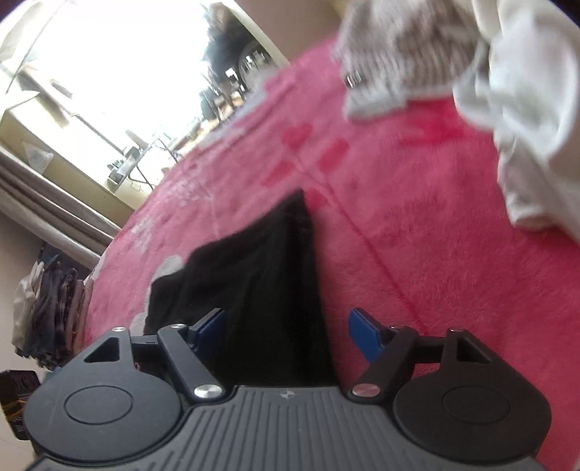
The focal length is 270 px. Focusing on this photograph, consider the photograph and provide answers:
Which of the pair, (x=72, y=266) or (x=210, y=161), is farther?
(x=72, y=266)

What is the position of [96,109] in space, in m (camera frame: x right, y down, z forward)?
(-1.840, -1.334, 1.842)

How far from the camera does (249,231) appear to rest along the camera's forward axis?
0.256m

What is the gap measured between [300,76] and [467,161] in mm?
394

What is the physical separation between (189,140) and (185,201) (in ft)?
8.028

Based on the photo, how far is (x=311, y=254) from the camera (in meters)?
0.198

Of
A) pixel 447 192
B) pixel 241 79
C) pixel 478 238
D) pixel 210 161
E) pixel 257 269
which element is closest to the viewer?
pixel 478 238

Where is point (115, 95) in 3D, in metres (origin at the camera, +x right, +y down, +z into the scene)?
(-1.714, -1.516, 1.935)

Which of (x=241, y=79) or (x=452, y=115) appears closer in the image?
(x=452, y=115)

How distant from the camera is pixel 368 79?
288 millimetres

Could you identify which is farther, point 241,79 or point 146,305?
point 241,79

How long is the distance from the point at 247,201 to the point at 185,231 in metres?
0.121

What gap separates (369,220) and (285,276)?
75mm

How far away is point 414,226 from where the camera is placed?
171mm

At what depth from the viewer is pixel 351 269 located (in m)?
0.185

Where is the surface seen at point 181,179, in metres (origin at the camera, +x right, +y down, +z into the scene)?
(-0.221, -0.142, 0.507)

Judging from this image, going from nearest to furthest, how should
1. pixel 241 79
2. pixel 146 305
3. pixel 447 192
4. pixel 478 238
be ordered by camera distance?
pixel 478 238 → pixel 447 192 → pixel 146 305 → pixel 241 79

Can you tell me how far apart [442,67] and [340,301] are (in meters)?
0.267

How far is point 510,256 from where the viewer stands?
0.119 metres

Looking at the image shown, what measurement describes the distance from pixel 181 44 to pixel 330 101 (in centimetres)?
250.0

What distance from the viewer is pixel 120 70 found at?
1.853m

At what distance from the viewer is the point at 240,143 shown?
421mm

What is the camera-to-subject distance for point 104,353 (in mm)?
66
